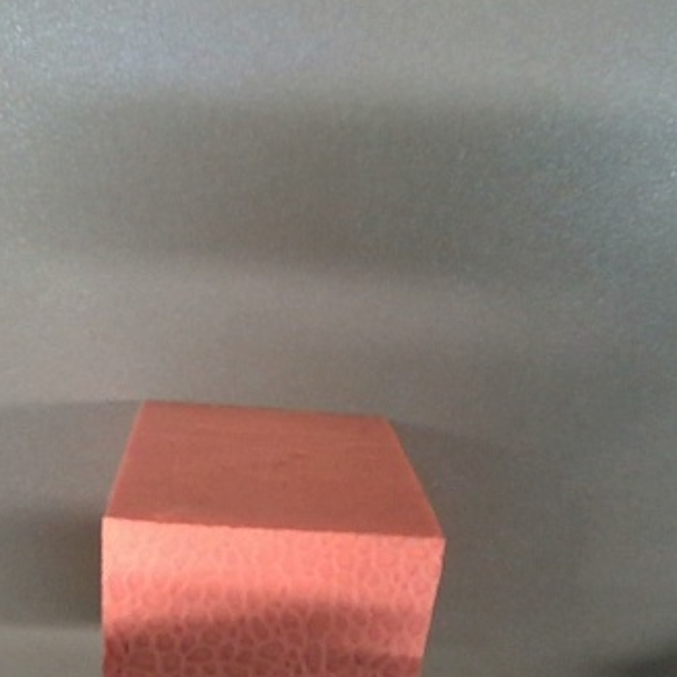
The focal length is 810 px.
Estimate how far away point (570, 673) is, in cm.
23.0
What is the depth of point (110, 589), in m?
0.140
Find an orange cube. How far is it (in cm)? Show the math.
Position in the image: (266, 613)
Edges: (101, 594), (432, 606)
Apparent size = √((432 - 101)² + (606 - 594)²) = 331 px
Real size ≈ 5.9 cm
Distance = focal length × real size / apparent size = 810 × 5.9 / 331 = 14.4 cm
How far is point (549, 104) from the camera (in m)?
0.175
